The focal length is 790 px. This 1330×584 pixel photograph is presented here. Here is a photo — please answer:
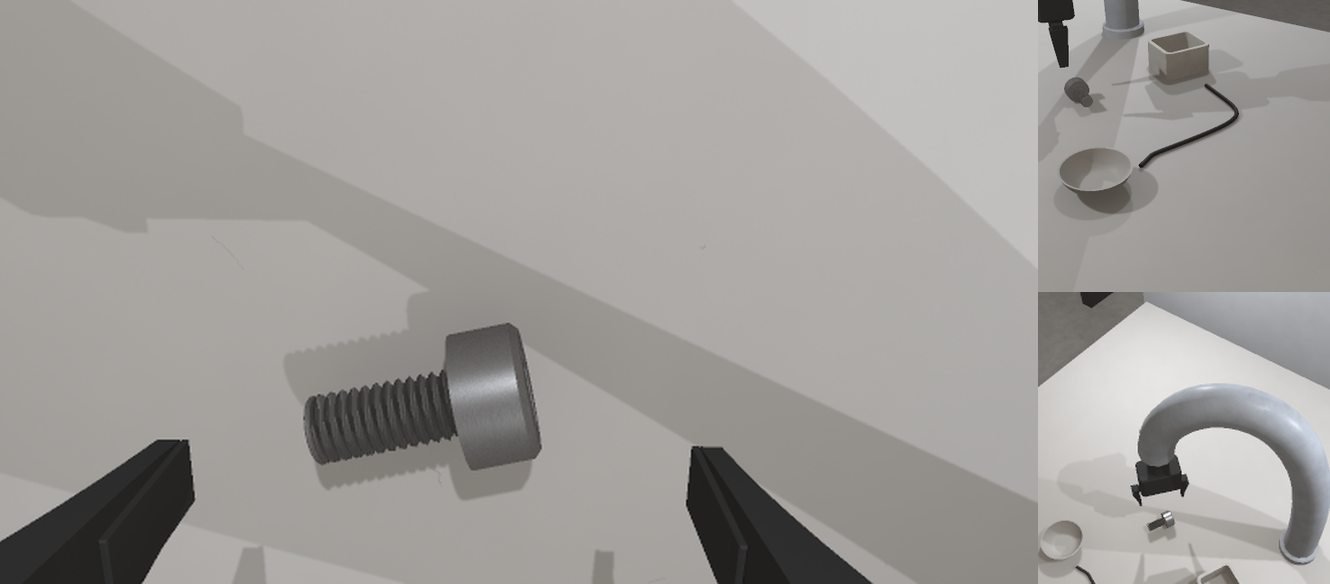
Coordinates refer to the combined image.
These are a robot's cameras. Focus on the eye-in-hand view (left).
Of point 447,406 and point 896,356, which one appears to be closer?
point 447,406

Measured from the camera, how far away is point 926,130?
0.219m

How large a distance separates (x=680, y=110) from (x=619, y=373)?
79mm

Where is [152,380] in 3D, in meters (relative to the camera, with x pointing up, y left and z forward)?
(-0.026, 0.110, 0.236)

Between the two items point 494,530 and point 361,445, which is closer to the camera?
point 361,445

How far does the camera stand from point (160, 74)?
209 millimetres

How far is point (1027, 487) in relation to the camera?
256 millimetres

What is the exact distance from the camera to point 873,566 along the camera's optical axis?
26.4 centimetres

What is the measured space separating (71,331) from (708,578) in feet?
0.702

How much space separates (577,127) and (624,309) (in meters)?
0.055

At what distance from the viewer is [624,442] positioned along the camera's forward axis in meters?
0.247

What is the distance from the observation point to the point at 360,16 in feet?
0.676

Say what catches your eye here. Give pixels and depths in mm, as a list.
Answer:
- bolt (427,408): 212 mm

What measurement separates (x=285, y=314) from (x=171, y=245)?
0.036 meters

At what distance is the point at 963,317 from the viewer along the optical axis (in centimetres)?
23.7

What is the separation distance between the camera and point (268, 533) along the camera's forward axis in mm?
253

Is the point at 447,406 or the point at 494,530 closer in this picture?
the point at 447,406

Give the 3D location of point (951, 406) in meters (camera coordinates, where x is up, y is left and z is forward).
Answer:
(-0.036, -0.134, 0.246)
